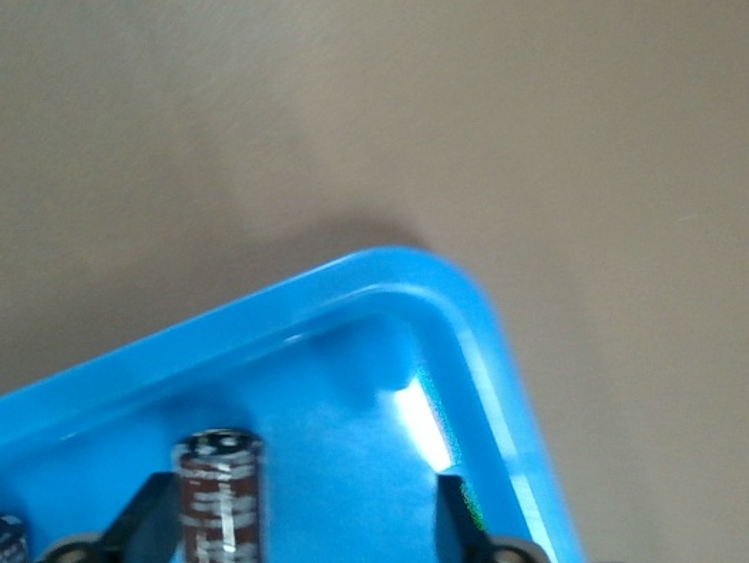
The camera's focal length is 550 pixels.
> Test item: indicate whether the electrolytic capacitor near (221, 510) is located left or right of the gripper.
left
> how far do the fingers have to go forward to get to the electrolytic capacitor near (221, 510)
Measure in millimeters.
6
